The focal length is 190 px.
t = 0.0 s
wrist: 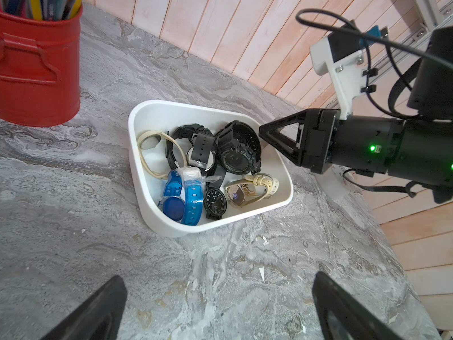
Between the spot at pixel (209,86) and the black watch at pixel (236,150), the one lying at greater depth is the spot at pixel (209,86).
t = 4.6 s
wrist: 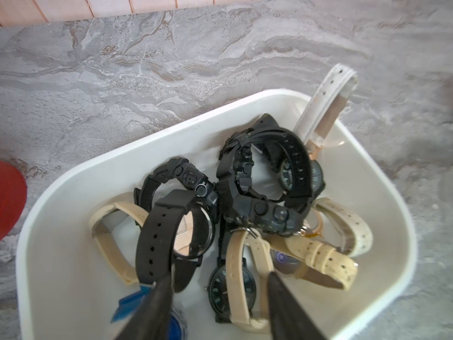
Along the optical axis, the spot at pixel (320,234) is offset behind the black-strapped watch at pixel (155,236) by 2.9 in.
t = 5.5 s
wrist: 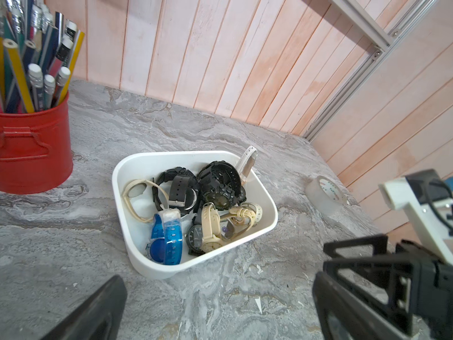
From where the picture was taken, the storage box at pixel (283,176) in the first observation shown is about 12.6 in away.
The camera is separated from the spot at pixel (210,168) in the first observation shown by 10.4 in.
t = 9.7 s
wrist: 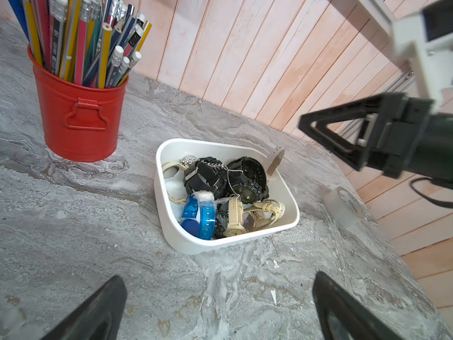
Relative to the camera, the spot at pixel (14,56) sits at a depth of 12.2 in.
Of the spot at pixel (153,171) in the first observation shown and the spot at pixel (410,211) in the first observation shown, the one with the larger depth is the spot at pixel (410,211) in the first observation shown.
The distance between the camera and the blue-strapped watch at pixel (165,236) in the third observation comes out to 7.9 in.
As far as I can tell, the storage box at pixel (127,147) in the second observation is 5.3 in from the camera.
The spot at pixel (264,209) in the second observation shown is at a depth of 4.8 in.
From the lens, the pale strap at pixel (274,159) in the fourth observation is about 13.6 in away.
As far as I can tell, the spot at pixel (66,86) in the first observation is 7.6 in from the camera.
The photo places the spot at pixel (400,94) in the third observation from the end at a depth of 11.1 in.
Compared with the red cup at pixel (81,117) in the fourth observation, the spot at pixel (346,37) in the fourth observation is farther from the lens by 13.4 in.
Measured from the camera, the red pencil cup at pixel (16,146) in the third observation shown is 7.2 in away.
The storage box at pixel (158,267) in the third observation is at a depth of 7.2 in.
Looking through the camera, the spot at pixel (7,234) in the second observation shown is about 6.4 in away.
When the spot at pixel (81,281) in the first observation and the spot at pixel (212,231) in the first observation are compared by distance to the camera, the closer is the spot at pixel (81,281) in the first observation.
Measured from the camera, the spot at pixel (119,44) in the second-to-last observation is 16.4 in away.
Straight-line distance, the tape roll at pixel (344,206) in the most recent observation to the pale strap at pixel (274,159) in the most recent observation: 11.0 in.
